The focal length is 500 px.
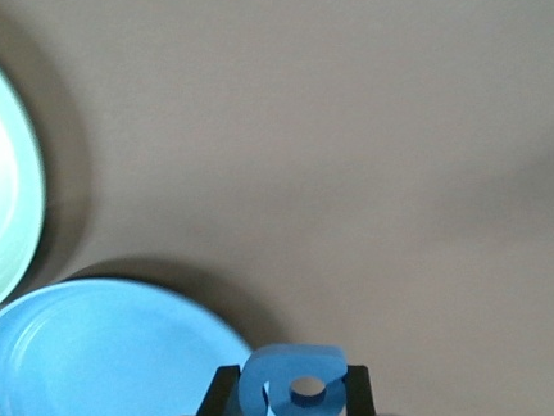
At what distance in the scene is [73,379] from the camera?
338 mm

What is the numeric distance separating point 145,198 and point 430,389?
0.700ft

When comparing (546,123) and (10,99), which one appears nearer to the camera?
(546,123)

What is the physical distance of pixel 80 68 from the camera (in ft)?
0.925

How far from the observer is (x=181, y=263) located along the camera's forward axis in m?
0.307

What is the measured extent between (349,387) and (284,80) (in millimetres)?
178

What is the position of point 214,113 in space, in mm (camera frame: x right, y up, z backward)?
(-34, 52, -280)

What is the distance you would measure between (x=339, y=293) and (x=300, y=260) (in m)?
0.032

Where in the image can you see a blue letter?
[294, 385]

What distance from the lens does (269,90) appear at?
0.273 metres

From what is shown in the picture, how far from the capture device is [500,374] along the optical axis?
301 mm

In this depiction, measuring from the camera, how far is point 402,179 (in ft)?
0.910

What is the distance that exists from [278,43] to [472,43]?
0.337 ft

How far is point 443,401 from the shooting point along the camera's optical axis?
0.311 meters

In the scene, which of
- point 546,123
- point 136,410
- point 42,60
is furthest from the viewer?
point 136,410

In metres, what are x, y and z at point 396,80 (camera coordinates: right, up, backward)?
(0.065, 0.069, -0.263)

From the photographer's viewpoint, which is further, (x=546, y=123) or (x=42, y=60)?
(x=42, y=60)

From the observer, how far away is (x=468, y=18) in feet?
0.820
